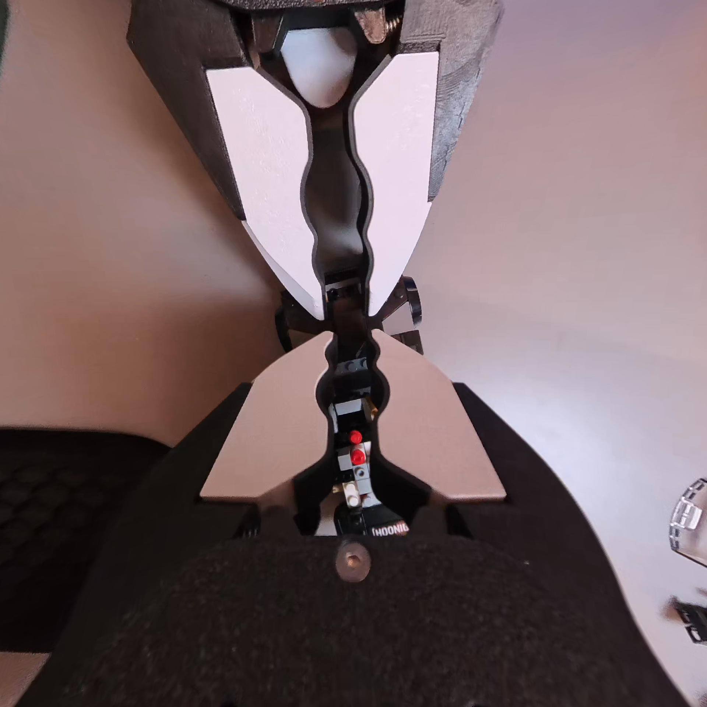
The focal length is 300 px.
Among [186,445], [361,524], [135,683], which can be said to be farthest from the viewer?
[361,524]

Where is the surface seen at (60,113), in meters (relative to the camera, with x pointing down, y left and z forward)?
(-0.146, 0.178, 0.180)

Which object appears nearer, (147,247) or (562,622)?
(562,622)

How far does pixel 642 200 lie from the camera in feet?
0.58

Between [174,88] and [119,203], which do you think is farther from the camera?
[119,203]

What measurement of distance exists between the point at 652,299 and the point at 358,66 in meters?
0.20

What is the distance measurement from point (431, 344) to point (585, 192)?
0.419 feet

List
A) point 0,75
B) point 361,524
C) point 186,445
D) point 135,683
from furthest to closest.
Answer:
point 0,75
point 361,524
point 186,445
point 135,683

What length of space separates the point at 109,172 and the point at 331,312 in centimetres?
16.7

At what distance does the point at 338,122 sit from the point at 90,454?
0.24 meters

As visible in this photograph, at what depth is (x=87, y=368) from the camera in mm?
186

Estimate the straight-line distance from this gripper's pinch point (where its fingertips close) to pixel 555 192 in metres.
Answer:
0.15

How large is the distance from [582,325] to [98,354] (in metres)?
0.30

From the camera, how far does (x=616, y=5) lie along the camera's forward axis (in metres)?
0.17

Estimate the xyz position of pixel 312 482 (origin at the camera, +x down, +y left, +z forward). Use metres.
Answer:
(0.030, 0.010, 0.070)

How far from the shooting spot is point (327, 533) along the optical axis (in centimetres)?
18.7

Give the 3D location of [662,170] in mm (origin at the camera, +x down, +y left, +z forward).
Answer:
(-108, -183, 175)

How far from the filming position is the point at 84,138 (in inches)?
7.11

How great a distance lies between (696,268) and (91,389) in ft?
1.24

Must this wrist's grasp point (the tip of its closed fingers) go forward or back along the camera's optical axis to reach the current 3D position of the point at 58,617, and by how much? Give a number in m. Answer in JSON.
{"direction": "forward", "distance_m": 0.026}

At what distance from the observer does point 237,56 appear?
0.08 meters

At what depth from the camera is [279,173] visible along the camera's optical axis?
100mm

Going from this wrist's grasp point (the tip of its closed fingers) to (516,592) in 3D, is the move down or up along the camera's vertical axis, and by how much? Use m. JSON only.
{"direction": "down", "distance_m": 0.045}

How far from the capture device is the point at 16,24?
17.9cm

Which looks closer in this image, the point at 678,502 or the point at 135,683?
the point at 135,683

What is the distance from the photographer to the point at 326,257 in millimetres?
181

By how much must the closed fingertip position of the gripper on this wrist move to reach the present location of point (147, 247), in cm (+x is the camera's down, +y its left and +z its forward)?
(-5.7, 12.6, 3.8)
